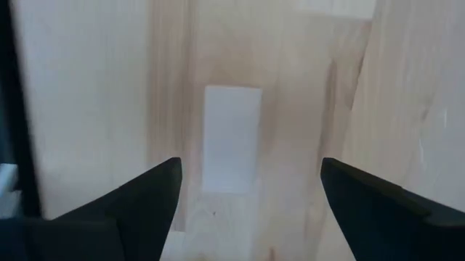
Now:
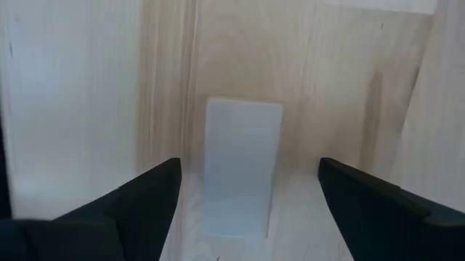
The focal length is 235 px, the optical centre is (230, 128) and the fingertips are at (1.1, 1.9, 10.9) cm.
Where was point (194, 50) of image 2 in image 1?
[192, 46]
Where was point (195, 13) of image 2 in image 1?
[193, 17]
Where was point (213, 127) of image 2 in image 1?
[210, 108]
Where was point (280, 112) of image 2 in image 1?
[259, 95]
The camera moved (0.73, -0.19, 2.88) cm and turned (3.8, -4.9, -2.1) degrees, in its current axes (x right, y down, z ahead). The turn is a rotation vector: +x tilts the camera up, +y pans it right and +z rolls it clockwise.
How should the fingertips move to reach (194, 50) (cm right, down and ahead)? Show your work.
Same point in image 1: (192, 46)
Lens distortion: small
Corrected for the turn = (192, 46) rotated by (-3.8, 4.9, 2.1) degrees = (216, 63)
Parallax in x = 216 − 194 = 22 px
Pixels from centre = 216 − 230 = -14 px
Depth = (focal length × move right − pixels from centre × move ahead) / parallax = (235 × 0.73 − (-14) × 2.88) / 22 = (171.55 − (-40.32)) / 22 = 211.87 / 22 = 9.6 cm
Right of the camera = (x − centre x) × depth / focal length = (194 − 230) × 9.6 / 235 = -1.5 cm
Down from the camera = (y − centre y) × depth / focal length = (50 − 128) × 9.6 / 235 = -3.2 cm
From the fingertips = (right, down, depth) − fingertips = (-1.5, -3.2, 9.6) − (1.1, 1.9, 10.9) = (-2.6, -5.1, -1.3) cm
Would the fingertips close on that exact spot? no
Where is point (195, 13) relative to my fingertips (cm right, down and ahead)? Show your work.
Same point in image 1: (193, 17)
Lens distortion: small
Corrected for the turn = (193, 17) rotated by (-3.8, 4.9, 2.1) degrees = (218, 36)
Parallax in x = 218 − 195 = 23 px
Pixels from centre = 218 − 230 = -12 px
Depth = (focal length × move right − pixels from centre × move ahead) / parallax = (235 × 0.73 − (-12) × 2.88) / 23 = (171.55 − (-34.56)) / 23 = 206.11 / 23 = 9.0 cm
Right of the camera = (x − centre x) × depth / focal length = (195 − 230) × 9.0 / 235 = -1.3 cm
Down from the camera = (y − centre y) × depth / focal length = (13 − 128) × 9.0 / 235 = -4.4 cm
From the fingertips = (right, down, depth) − fingertips = (-1.3, -4.4, 9.0) − (1.1, 1.9, 10.9) = (-2.4, -6.3, -1.9) cm
Would the fingertips close on that exact spot? no
